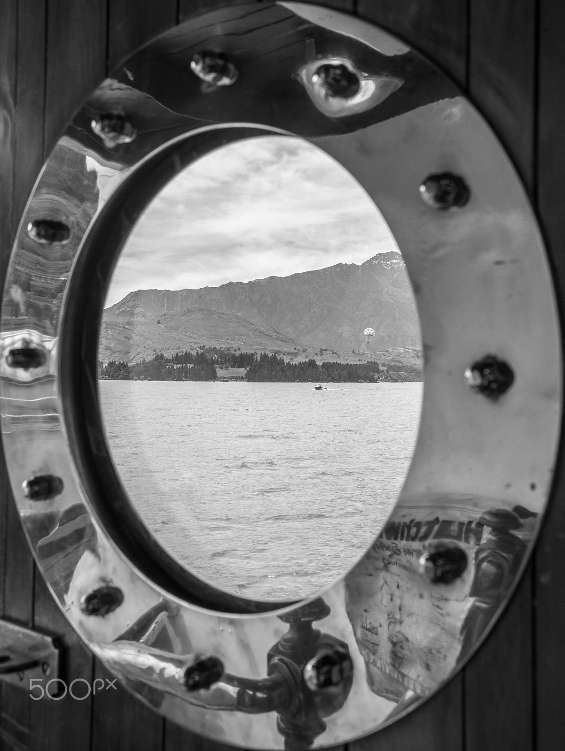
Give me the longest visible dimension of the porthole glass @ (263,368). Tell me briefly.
Tip to tip, the porthole glass @ (263,368) measures about 29.0 centimeters.

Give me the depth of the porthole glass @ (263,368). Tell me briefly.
The depth of the porthole glass @ (263,368) is 65.2 centimeters.

